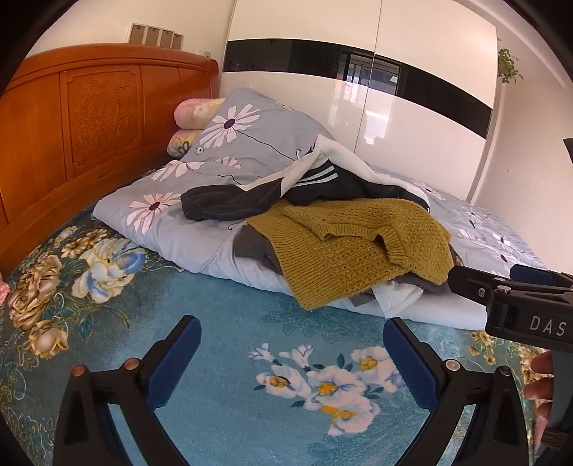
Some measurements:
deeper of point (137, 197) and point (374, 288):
Point (137, 197).
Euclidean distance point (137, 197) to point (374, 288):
0.536 m.
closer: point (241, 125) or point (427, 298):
Point (427, 298).
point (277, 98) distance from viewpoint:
1.271 m.
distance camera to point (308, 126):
0.864 m.
